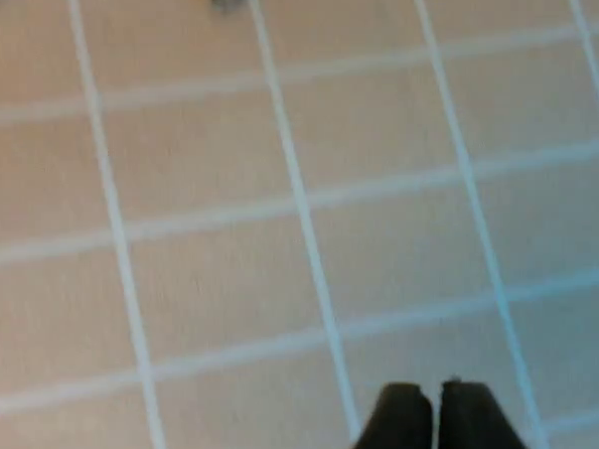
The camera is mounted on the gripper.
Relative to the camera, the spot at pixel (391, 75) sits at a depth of 25.6 centimetres.
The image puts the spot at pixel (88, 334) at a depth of 23.2 centimetres.
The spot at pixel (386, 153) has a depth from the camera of 25.0 centimetres.
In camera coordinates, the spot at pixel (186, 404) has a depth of 23.1 centimetres.
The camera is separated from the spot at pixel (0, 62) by 24.7 centimetres.
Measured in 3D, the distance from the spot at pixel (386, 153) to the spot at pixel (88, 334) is 9.0 centimetres.
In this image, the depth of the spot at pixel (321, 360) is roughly 23.5 centimetres.
